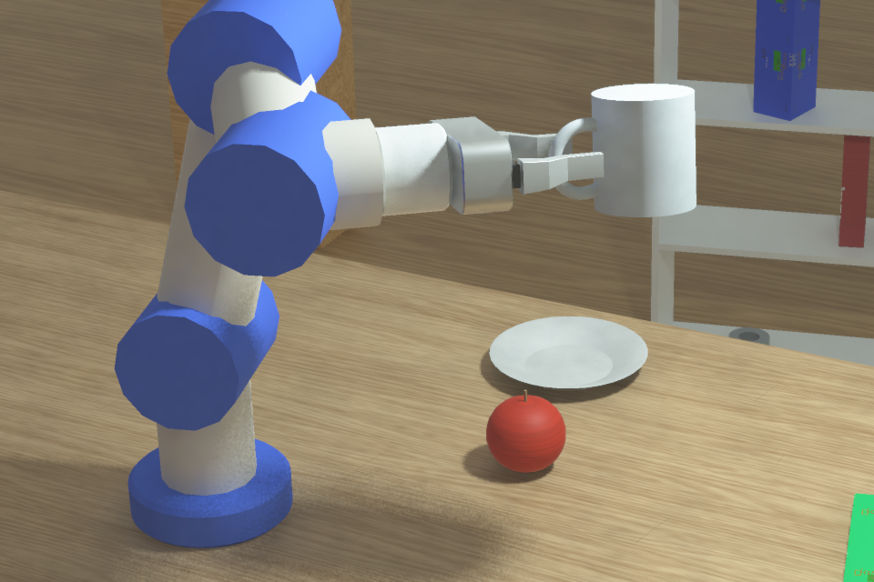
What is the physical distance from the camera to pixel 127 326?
2.22 meters

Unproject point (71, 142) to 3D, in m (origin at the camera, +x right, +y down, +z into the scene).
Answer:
(-0.703, -0.286, 4.443)

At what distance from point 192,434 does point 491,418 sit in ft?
0.85

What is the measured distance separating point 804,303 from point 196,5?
44.25 inches

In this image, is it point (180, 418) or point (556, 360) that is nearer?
point (180, 418)

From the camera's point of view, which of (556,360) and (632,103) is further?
(556,360)

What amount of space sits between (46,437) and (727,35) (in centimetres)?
309.5

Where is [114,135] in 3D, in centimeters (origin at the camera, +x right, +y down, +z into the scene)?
(-62.5, -30.2, 447.1)

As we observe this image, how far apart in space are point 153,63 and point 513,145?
125.53 inches

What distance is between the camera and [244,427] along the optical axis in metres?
1.85

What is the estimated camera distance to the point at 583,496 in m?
1.91

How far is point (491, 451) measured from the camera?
6.354ft

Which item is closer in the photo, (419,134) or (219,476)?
(419,134)

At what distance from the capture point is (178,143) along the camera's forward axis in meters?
4.01

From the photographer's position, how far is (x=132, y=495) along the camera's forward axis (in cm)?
186.9

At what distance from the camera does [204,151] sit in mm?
1726

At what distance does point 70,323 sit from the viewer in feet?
7.31

